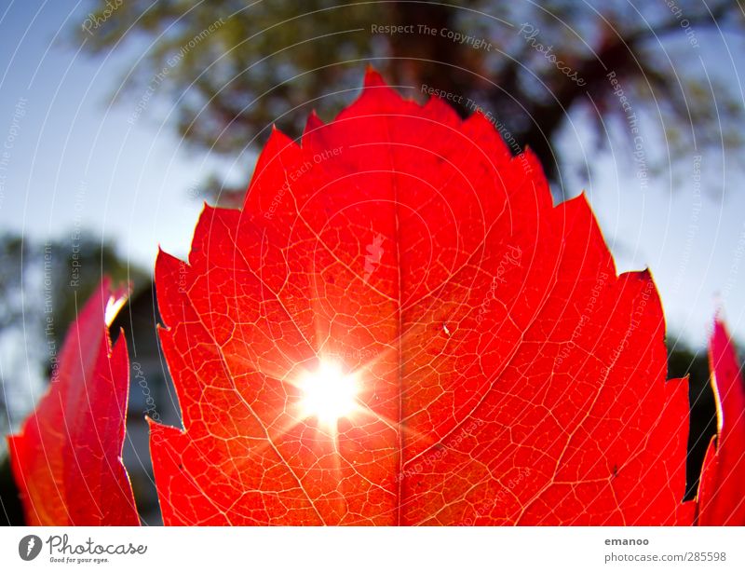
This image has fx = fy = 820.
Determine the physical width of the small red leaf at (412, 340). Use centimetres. 6.3 cm
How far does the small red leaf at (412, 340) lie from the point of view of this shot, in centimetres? 9.8 cm
